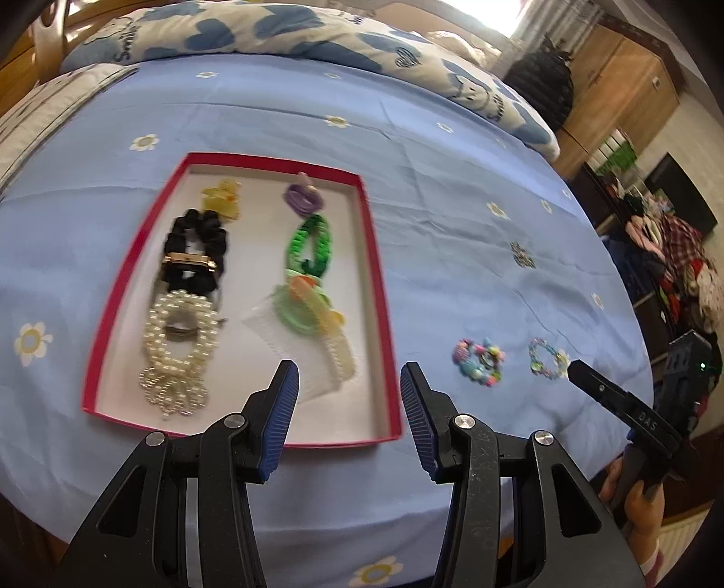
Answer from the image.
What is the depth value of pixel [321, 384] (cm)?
19.5 centimetres

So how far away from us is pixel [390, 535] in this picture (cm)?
14.1 centimetres

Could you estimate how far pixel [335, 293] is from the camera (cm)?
24.2 centimetres

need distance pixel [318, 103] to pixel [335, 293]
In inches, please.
16.7 inches

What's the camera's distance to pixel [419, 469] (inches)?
7.0 inches

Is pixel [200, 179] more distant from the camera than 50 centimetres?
No

